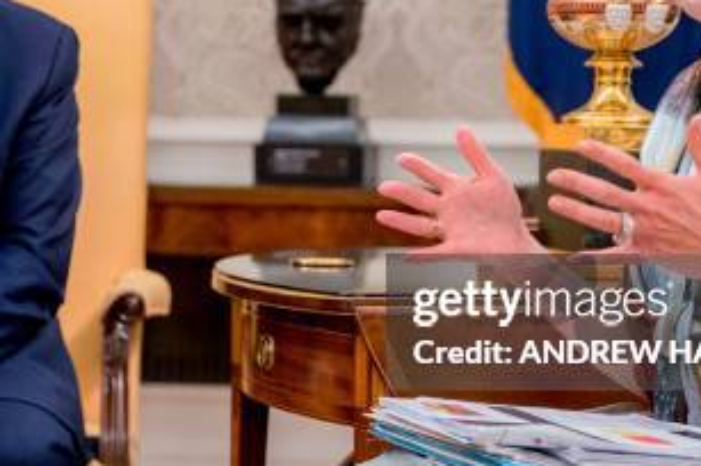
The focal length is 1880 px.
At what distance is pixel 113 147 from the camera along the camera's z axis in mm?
3274

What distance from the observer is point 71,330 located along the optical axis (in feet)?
10.6

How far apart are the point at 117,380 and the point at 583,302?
96 centimetres

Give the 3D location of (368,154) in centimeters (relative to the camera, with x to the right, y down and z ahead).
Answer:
(4, -18, 422)

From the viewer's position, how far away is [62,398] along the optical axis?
2745 millimetres

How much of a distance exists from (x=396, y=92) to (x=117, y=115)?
52.1 inches

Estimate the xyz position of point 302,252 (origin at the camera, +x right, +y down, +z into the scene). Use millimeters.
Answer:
(-80, 32, 3145)

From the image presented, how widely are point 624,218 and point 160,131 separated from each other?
2.44 metres

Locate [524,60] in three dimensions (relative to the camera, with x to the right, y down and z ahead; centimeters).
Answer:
(38, -37, 410)

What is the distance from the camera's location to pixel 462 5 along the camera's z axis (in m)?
4.48

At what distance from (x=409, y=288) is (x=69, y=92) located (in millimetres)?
671

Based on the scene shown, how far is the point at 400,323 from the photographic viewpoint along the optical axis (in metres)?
2.58

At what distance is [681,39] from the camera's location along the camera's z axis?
151 inches

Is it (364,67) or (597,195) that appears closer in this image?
(597,195)

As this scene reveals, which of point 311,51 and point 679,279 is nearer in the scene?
point 679,279

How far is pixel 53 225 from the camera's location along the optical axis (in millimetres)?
2825

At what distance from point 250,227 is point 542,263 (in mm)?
1959

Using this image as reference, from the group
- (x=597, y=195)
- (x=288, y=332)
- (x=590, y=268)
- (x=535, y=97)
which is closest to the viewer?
(x=597, y=195)

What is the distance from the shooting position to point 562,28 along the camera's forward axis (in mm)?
3018

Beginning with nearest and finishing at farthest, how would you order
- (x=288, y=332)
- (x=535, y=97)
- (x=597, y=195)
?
(x=597, y=195) < (x=288, y=332) < (x=535, y=97)

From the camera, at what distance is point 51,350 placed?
9.36ft

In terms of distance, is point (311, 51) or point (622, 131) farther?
point (311, 51)

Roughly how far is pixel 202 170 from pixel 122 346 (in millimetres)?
1519
